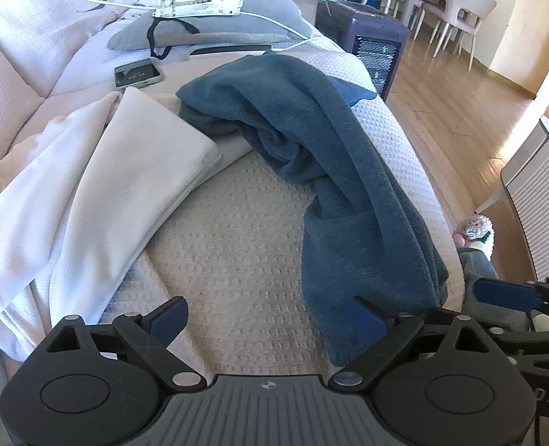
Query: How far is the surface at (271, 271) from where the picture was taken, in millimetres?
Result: That's 224 millimetres.
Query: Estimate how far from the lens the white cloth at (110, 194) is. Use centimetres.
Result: It's roughly 19.9 centimetres from the lens.
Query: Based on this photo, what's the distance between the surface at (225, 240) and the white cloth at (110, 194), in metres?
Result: Around 0.107 metres, point to point.
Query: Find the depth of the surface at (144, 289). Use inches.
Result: 8.2 inches, roughly.
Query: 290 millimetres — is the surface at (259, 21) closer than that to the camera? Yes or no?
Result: no
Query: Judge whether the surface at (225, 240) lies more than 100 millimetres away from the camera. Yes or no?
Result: yes
